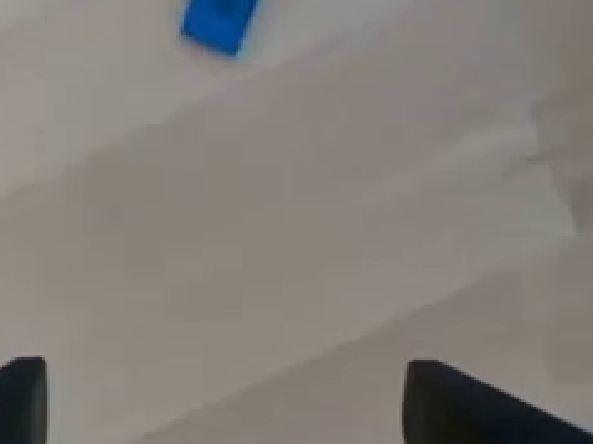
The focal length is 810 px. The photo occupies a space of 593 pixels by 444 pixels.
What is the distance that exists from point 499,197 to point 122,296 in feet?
0.43

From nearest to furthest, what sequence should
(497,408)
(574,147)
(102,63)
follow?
1. (497,408)
2. (102,63)
3. (574,147)

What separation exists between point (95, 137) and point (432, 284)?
12.4 cm

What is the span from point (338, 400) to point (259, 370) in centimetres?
3.0

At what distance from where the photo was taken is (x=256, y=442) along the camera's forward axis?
11.08 inches

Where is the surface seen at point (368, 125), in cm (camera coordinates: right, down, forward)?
(2.2, -3.2, 27.4)

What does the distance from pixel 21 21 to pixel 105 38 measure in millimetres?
28

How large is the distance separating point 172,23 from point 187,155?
1.68 inches

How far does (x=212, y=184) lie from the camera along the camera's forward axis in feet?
0.88

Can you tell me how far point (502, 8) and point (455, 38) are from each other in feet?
0.06

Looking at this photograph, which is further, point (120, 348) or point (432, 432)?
point (120, 348)

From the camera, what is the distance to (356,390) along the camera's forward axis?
28.5 centimetres

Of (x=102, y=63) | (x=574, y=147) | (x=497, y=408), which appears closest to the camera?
(x=497, y=408)

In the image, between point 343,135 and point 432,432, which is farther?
point 343,135

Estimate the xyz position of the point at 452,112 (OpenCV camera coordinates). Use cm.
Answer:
(5.0, -3.6, 27.8)

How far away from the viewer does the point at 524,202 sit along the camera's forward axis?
0.29 meters

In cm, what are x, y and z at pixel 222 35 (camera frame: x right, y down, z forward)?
(-2.5, -6.0, 26.1)

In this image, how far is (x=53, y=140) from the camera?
0.846ft

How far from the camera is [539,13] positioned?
27.9 cm

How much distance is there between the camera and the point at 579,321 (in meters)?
0.29

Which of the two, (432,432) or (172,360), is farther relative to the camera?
(172,360)

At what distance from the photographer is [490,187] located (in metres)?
0.28

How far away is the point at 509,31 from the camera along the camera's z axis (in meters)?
0.28
